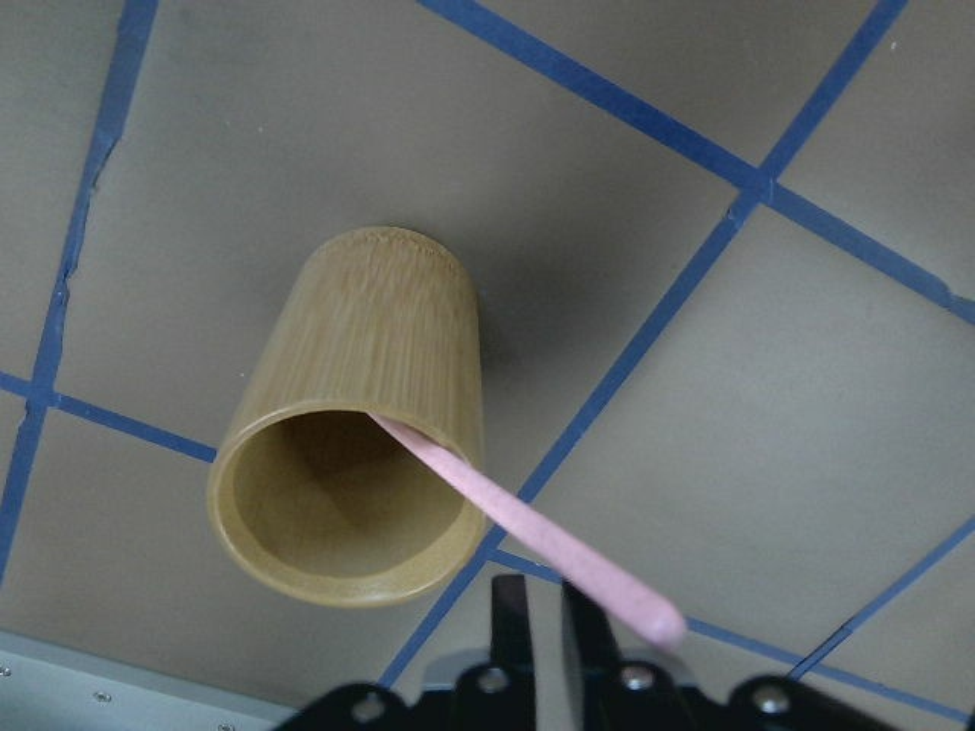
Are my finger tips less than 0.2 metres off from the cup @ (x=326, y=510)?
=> Yes.
